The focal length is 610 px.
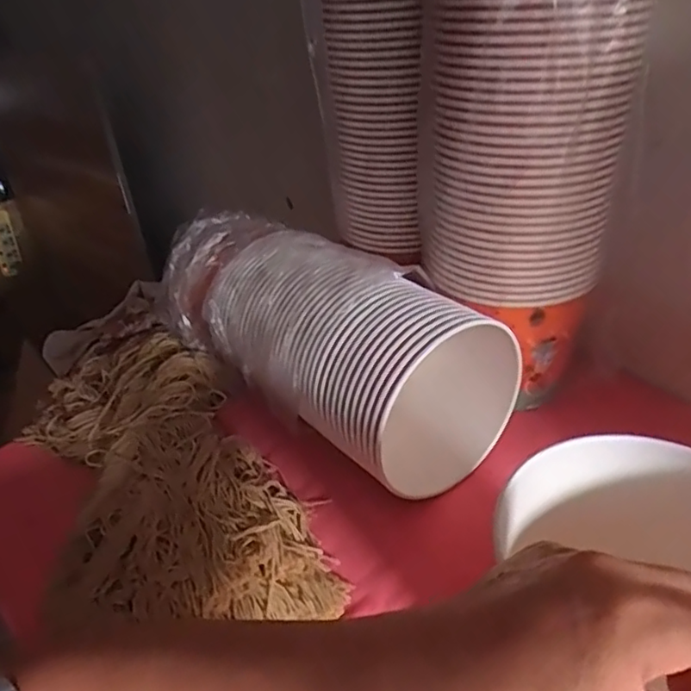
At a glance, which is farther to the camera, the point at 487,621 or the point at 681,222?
the point at 681,222

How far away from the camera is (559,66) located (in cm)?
43.3

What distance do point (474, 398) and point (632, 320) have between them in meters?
0.190

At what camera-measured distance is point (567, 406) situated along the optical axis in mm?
640

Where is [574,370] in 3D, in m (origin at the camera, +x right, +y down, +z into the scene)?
(0.236, 0.025, 0.630)

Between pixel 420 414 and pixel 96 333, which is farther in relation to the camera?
pixel 96 333

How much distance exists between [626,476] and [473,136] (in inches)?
10.98

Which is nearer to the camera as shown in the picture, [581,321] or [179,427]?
[179,427]

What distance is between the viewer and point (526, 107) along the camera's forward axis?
45.4cm

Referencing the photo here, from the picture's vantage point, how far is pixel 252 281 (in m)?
0.608

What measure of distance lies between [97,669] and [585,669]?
241 mm

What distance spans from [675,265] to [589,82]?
23.3 cm

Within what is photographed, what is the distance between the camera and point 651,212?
0.569 metres

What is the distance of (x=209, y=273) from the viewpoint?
653mm

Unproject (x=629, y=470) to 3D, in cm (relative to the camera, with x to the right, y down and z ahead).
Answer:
(17.7, 7.8, 38.2)

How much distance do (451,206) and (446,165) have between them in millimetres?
35

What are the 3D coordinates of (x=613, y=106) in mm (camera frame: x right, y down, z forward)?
(205, -183, 467)

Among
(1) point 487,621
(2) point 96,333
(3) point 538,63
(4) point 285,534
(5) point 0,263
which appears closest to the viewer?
(1) point 487,621

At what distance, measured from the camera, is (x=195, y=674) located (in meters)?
0.294

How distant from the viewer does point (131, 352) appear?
0.680 m

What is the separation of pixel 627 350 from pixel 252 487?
39.6cm

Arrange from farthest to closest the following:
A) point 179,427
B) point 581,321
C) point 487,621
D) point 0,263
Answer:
1. point 0,263
2. point 581,321
3. point 179,427
4. point 487,621

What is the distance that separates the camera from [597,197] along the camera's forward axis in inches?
19.93
